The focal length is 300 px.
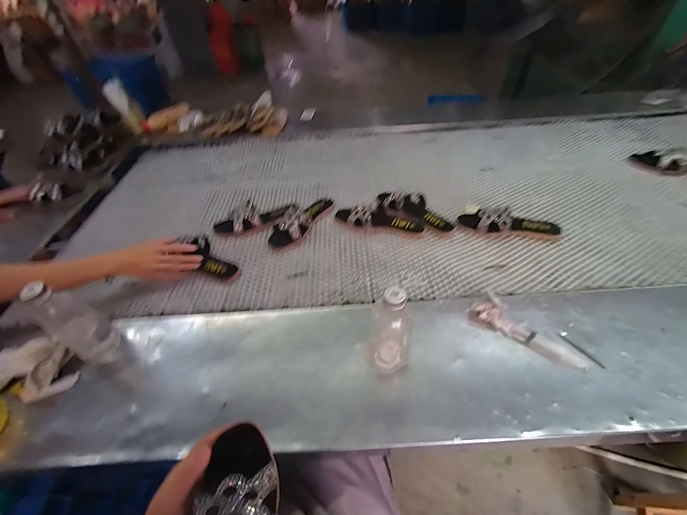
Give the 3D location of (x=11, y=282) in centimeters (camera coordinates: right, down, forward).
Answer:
(-65.2, 5.0, 58.9)

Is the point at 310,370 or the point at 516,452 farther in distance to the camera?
the point at 516,452

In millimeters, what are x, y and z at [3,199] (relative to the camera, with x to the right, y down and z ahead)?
(-1022, -175, 904)

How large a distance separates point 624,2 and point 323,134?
1341mm

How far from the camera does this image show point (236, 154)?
117.3 centimetres

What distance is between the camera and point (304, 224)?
2.571ft

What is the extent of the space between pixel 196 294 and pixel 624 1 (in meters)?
1.938

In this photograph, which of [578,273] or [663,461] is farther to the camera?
[663,461]

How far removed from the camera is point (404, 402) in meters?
0.480

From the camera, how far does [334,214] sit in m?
0.867

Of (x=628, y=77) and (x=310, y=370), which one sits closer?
(x=310, y=370)

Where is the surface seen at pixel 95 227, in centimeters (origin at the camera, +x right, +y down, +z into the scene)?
(-82.1, -10.0, 99.6)

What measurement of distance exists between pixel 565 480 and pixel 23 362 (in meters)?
1.516

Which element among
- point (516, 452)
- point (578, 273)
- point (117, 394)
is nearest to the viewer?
point (117, 394)

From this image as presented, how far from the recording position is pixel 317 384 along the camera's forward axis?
509 mm

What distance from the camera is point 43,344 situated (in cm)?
54.5

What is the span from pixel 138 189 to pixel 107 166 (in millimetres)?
142

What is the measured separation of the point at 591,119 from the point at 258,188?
4.350 ft

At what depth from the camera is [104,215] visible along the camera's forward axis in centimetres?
103.6

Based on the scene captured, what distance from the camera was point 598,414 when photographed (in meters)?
0.445

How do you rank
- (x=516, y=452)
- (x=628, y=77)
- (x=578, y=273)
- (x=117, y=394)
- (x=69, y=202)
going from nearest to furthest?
(x=117, y=394) → (x=578, y=273) → (x=69, y=202) → (x=516, y=452) → (x=628, y=77)

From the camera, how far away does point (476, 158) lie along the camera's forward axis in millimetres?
1045

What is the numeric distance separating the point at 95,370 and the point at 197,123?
112.6 centimetres
